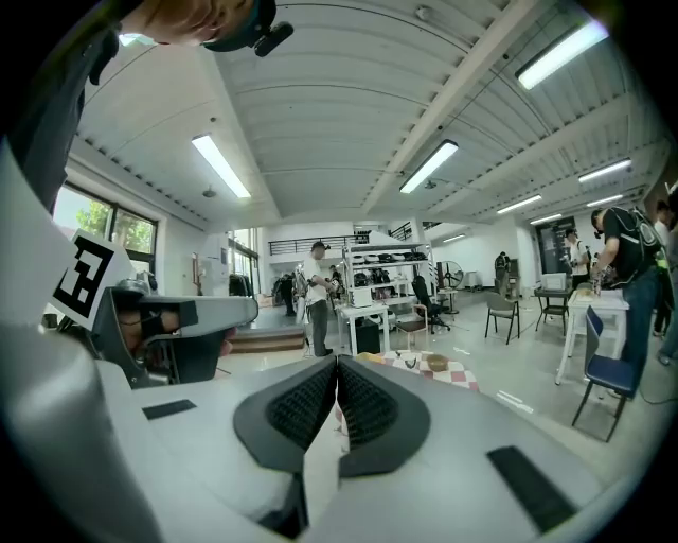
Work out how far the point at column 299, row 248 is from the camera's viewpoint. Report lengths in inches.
213.0 inches
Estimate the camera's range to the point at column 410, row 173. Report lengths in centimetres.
232.4 centimetres
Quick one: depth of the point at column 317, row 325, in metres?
2.280 metres
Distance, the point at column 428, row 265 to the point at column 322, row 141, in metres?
3.445 metres
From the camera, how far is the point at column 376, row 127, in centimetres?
144.6 centimetres
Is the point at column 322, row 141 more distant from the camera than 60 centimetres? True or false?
true
